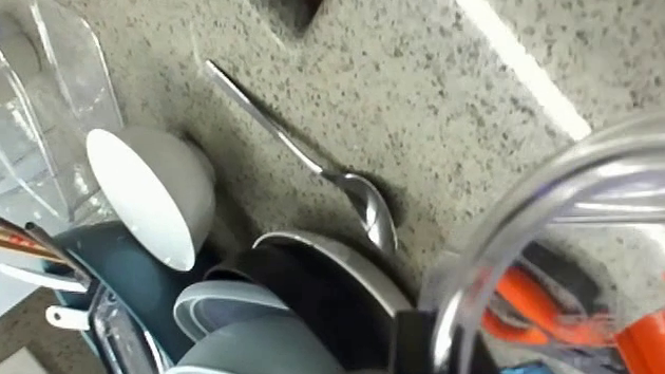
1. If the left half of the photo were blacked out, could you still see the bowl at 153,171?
no
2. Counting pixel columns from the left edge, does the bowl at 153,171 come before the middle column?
yes
